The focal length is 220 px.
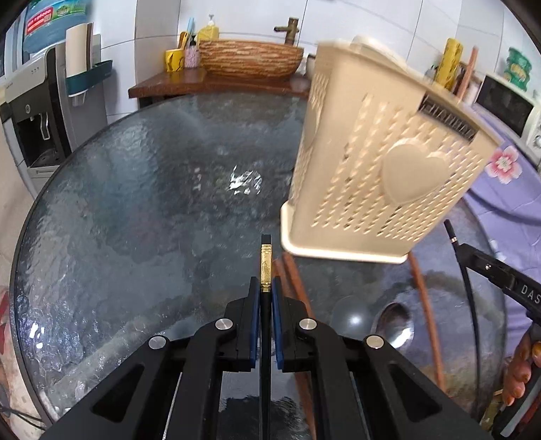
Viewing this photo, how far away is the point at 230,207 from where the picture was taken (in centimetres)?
20.7

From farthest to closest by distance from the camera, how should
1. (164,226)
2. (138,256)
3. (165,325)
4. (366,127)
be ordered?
(164,226) → (138,256) → (165,325) → (366,127)

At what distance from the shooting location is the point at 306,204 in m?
0.143

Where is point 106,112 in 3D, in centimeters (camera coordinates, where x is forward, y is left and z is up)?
(60.2, 65.8, 44.3)

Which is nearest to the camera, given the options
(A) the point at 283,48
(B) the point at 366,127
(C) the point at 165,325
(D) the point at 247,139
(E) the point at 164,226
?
(B) the point at 366,127

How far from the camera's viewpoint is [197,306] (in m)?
0.138

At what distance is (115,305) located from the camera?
122 millimetres

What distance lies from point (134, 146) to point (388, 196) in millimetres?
326

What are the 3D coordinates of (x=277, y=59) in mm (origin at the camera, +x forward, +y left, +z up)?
(545, -26, 504)

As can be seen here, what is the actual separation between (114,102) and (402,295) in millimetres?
992

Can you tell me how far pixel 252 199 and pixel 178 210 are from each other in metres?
0.075

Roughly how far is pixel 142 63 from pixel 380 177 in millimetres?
876

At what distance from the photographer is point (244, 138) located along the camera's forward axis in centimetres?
30.9

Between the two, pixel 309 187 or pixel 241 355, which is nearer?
pixel 241 355

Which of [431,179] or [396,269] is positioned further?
[396,269]

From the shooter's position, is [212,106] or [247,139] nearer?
[247,139]

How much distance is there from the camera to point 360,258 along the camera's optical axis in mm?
182

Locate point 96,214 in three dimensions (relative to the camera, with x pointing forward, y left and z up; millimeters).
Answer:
(173, 182, 7)

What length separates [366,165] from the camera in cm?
11.1

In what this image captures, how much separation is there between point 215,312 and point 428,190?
17.1 centimetres

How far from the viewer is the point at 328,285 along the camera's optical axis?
16.5cm

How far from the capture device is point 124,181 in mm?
212

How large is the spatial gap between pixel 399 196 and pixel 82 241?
270 mm
